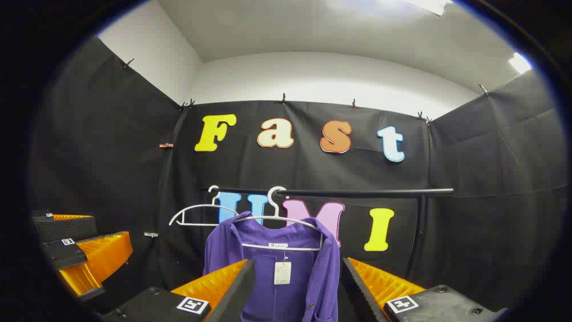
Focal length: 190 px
Input: Seen from the camera, which is farther off, the point at (x=310, y=114) or the black rail seen at (x=364, y=193)?
1) the black rail seen at (x=364, y=193)
2) the point at (x=310, y=114)
Output: 2
Input: Distance between the purple shirt seen at (x=286, y=300) and the point at (x=187, y=136) please
1) 123.5 centimeters
2) 253.9 centimeters
3) 60.1 centimeters
Output: 1
Input: Report the depth value at the point at (x=414, y=84).
1) 17.2 centimeters
2) 70.3 centimeters
3) 142.3 centimeters
4) 34.8 centimeters
Output: 3
Input: does the camera sit more than 65 centimeters from the point at (x=192, y=160)
1) Yes
2) No
Output: 1
Input: What's the depth of the purple shirt seen at (x=286, y=300) in this frame?
1) 12.8 centimeters
2) 40.6 centimeters
3) 22.8 centimeters
Output: 2
Input: the depth at the point at (x=187, y=136)?
1) 115.2 centimeters
2) 54.5 centimeters
Output: 1
